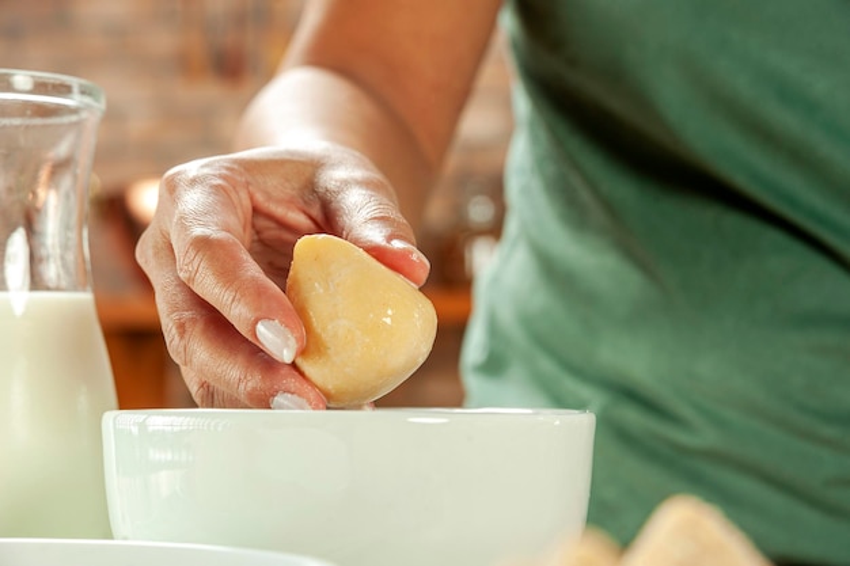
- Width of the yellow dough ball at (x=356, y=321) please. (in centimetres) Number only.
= 6.0
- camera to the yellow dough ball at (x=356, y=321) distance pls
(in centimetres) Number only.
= 61.6
